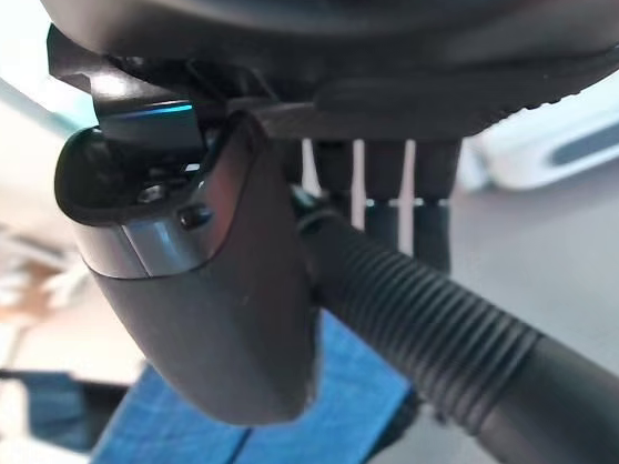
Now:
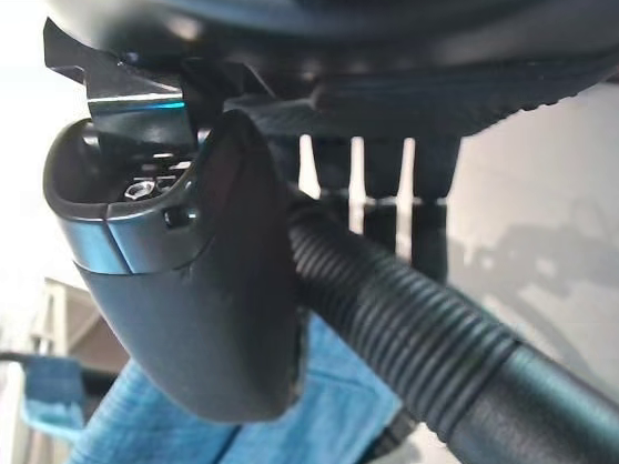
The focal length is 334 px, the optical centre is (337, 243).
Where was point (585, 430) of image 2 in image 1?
on the gripper
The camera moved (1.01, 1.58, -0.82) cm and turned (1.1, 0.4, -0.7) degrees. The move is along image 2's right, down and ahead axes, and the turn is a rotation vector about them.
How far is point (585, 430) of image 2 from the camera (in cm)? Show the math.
Same point in image 1: it moves with the camera, so can't triangulate
Depth by eye ~ 6.4 cm
